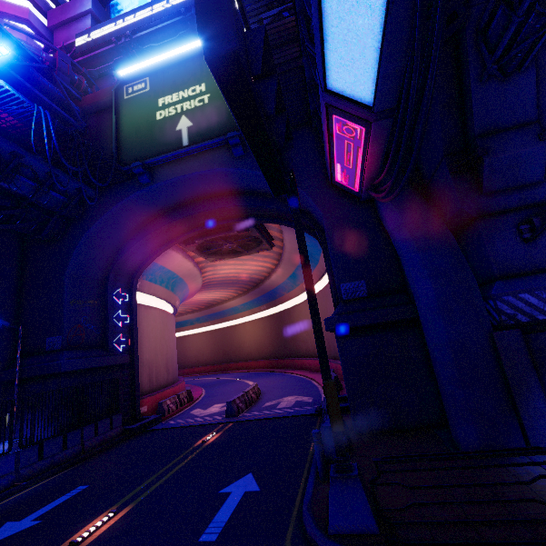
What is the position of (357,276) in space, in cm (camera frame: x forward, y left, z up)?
(1143, -329, -14)

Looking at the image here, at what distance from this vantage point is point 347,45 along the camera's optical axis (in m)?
5.96

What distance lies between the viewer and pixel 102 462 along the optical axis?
450 inches

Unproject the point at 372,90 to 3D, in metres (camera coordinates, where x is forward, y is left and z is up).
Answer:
(6.60, -2.25, 4.16)

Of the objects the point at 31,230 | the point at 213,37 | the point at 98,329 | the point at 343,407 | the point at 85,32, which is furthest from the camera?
the point at 85,32

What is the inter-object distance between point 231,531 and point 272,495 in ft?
4.70

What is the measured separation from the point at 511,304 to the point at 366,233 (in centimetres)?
513

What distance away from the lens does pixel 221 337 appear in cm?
5314

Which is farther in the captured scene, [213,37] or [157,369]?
[157,369]

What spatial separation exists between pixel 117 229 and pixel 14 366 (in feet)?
27.0

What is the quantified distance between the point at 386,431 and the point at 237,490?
513 cm

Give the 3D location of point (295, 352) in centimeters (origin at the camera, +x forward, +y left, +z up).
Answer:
(3691, -283, -1007)

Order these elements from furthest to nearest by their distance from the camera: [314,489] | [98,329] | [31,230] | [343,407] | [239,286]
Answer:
[239,286]
[98,329]
[31,230]
[343,407]
[314,489]

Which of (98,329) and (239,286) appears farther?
(239,286)

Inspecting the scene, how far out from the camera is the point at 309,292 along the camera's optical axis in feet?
20.9

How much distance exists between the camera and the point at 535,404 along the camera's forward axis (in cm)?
713

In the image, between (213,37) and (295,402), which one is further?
(295,402)

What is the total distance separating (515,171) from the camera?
854cm

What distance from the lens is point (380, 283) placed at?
1119 cm

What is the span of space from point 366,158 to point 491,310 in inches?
225

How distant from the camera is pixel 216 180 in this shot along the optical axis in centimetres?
1490

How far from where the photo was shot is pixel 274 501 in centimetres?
686

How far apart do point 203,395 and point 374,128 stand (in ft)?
82.3
